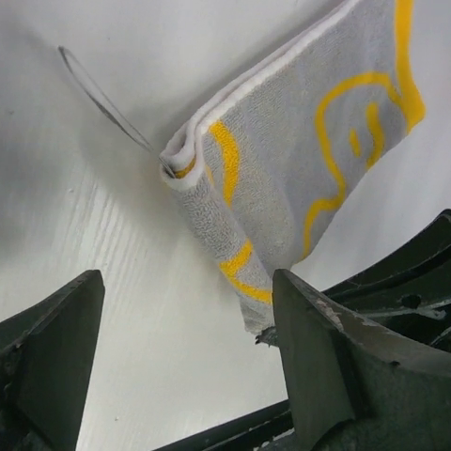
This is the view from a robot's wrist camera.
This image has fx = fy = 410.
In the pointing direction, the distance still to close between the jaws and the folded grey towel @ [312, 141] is 0.130 m.
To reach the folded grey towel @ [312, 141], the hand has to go right.
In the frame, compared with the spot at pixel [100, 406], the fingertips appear higher.
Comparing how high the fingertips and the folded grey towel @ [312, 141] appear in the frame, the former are lower.
